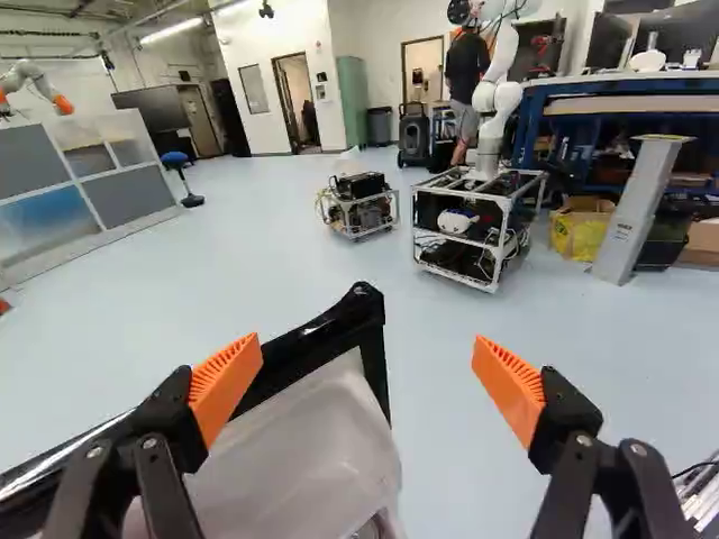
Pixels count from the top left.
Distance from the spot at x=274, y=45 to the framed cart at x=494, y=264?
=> 738.0 cm
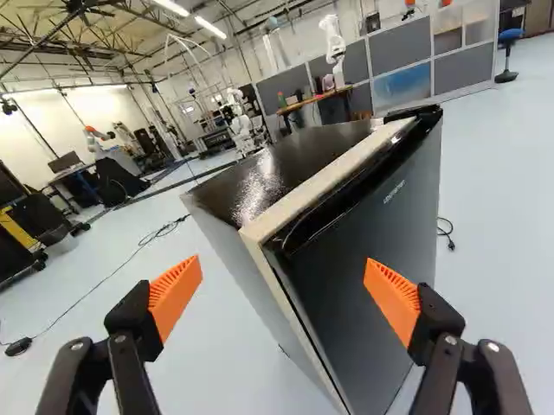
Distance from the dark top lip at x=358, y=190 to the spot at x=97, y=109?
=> 748.7 cm
